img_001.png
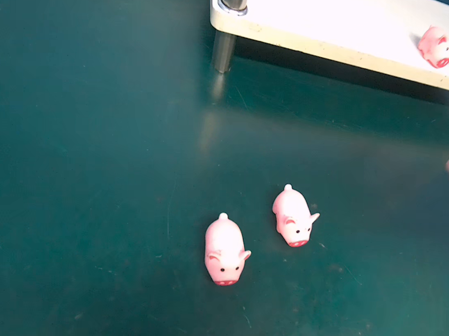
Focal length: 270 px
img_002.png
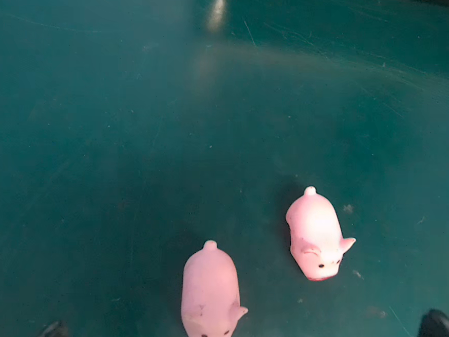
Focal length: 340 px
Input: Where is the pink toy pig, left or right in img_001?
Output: Right.
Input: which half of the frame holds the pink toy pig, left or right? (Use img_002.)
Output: Right.
